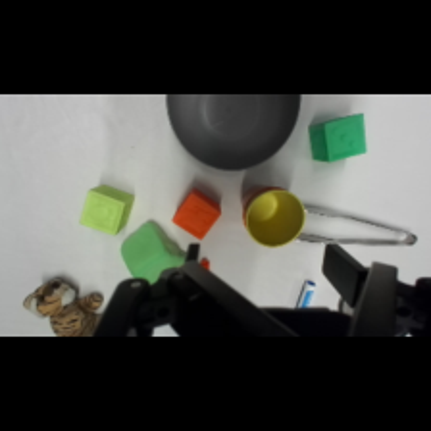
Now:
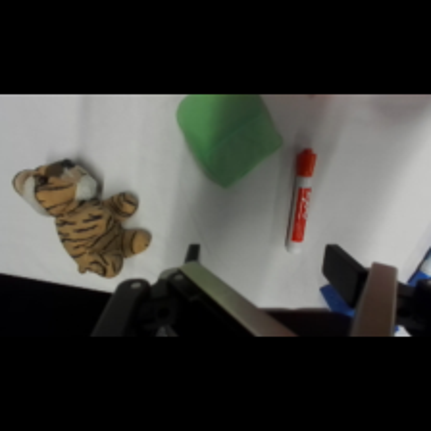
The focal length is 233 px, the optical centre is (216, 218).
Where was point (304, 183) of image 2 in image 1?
hidden
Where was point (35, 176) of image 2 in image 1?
[36, 296]
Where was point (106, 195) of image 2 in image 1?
[82, 295]
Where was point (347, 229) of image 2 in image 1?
hidden
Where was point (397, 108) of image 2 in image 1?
hidden
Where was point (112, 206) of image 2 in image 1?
[85, 305]
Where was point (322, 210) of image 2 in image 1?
hidden
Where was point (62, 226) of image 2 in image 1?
[54, 324]
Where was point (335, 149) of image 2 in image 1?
[220, 257]
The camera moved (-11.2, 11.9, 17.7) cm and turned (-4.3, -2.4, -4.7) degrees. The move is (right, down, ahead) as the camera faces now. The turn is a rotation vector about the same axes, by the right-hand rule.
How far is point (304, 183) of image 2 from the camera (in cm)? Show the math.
Match in image 1: hidden, so can't triangulate
Estimated depth ≈ 26.3 cm
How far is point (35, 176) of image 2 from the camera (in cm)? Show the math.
Match in image 1: (36, 296)
Lens distortion: small
Without the rotation = (36, 296) rotated by (4.3, 2.4, 4.7) degrees = (50, 261)
Shift in y = 261 − 176 = 85 px
Pixels from centre = 261 − 218 = 43 px
Depth = (focal length × move down − pixels from centre × move ahead) ÷ shift = (233 × 11.9 − 43 × 17.7) ÷ 85 = (2772.7 − 761.1) ÷ 85 = 2011.6 ÷ 85 = 23.7 cm
